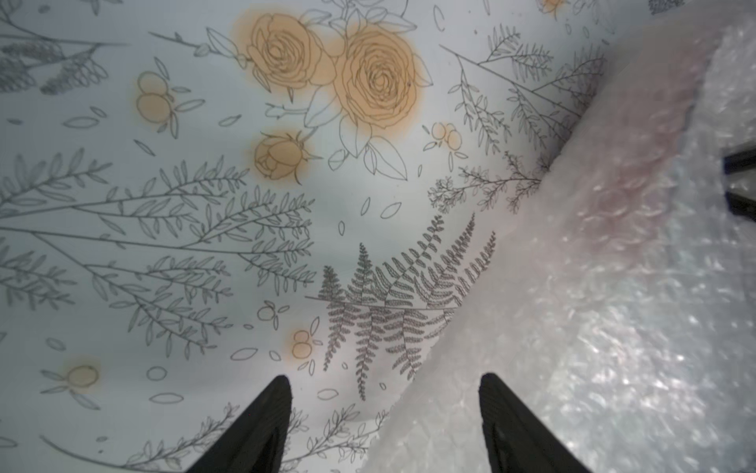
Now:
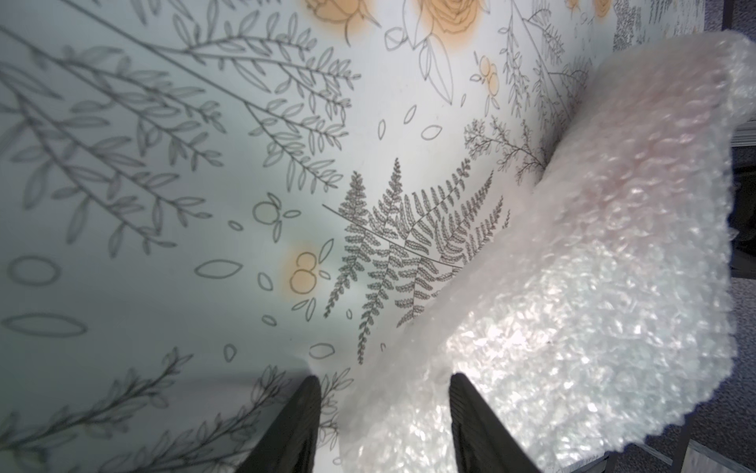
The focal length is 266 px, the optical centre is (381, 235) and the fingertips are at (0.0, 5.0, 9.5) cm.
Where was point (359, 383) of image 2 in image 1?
[366, 414]
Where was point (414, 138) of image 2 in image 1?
[373, 222]
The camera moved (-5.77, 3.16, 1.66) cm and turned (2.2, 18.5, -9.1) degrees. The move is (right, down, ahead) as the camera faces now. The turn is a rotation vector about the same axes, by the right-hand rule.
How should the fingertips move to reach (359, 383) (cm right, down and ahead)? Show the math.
In image 1: (366, 414)
Lens distortion: small
Corrected for the turn = (366, 414) rotated by (-2.2, -18.5, 9.1) degrees = (240, 435)
Parallax in x = 240 - 359 = -119 px
Pixels from centre = 240 - 381 = -141 px
Depth = (focal length * move right - pixels from centre * move ahead) / parallax = (266 * (-5.77) - (-141) * 1.66) / (-119) = (-1534.82 - (-234.06)) / (-119) = -1300.76 / (-119) = 10.9 cm
Right of the camera ~ -0.9 cm
Down from the camera ~ 5.7 cm
Offset = (right, down, depth) - fingertips = (-0.9, 5.7, 10.9) - (0.0, 5.0, 9.5) = (-0.9, 0.7, 1.4) cm
Between the fingers? maybe
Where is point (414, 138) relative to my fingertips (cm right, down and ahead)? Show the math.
In image 1: (373, 222)
Lens distortion: small
Corrected for the turn = (373, 222) rotated by (-2.2, -18.5, 9.1) degrees = (285, 223)
Parallax in x = 285 - 414 = -129 px
Pixels from centre = 285 - 381 = -96 px
Depth = (focal length * move right - pixels from centre * move ahead) / parallax = (266 * (-5.77) - (-96) * 1.66) / (-129) = (-1534.82 - (-159.36)) / (-129) = -1375.46 / (-129) = 10.7 cm
Right of the camera ~ 1.3 cm
Down from the camera ~ -3.6 cm
Offset = (right, down, depth) - fingertips = (1.3, -3.6, 10.7) - (0.0, 5.0, 9.5) = (1.3, -8.6, 1.2) cm
Between the fingers? no
